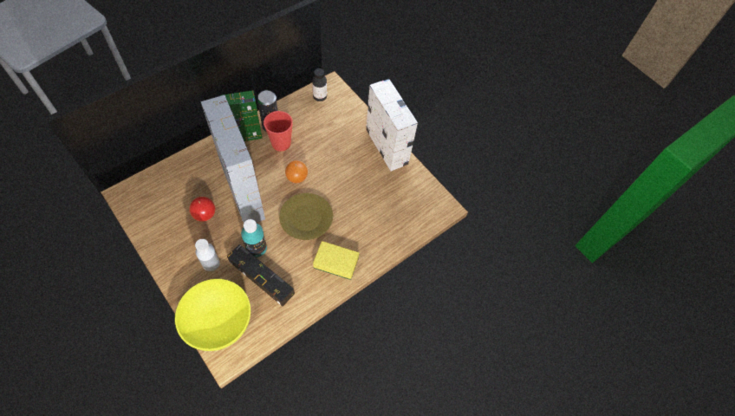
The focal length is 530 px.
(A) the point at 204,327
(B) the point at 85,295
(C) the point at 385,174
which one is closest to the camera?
(A) the point at 204,327

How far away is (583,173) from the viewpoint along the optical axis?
265.8cm

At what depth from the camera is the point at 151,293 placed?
2230 millimetres

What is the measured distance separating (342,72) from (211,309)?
1.883 m

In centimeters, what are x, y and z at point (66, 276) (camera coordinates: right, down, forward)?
(-127.2, 29.1, 224.4)

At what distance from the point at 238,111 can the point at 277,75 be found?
310 millimetres

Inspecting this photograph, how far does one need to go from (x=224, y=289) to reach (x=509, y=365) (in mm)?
1337

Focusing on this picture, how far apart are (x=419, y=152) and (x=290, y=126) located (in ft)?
4.178

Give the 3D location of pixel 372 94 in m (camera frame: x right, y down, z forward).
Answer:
(0.013, -0.311, 1.462)

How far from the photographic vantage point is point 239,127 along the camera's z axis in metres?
1.516

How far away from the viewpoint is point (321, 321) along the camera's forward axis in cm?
221.2

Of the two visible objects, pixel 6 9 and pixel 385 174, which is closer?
pixel 385 174

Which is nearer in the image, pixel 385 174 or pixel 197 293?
pixel 197 293

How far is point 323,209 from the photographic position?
146.7cm

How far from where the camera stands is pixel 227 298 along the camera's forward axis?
1.323m

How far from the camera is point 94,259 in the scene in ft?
7.511

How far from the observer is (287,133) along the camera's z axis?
4.899ft
